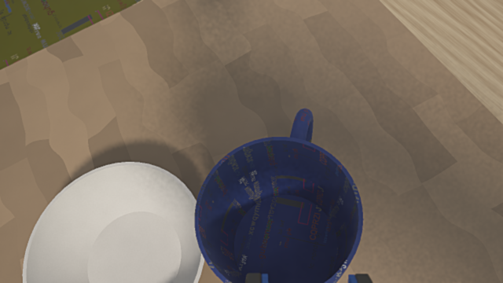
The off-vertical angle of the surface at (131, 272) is 90 deg.
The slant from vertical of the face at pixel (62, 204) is 24 deg.
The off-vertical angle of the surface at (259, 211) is 90 deg.
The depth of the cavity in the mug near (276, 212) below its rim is 3.3in.
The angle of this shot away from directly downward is 27 deg.
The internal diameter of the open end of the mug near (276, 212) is 3.3in.
